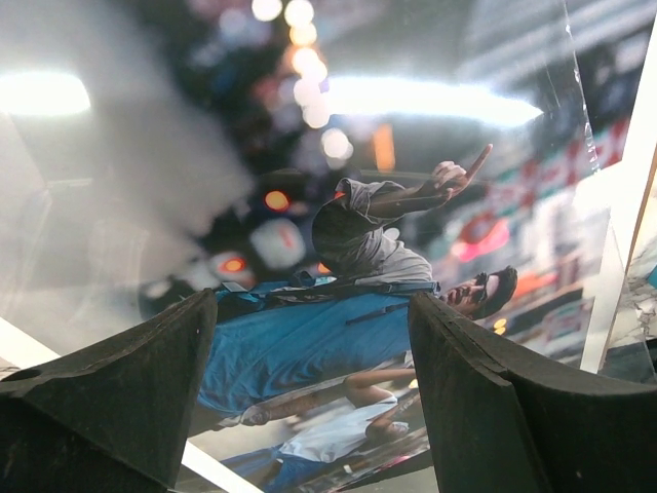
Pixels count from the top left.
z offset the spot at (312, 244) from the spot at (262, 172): 0.027m
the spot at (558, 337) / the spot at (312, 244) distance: 0.211m
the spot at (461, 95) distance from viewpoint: 0.143m
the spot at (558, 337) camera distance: 0.280m
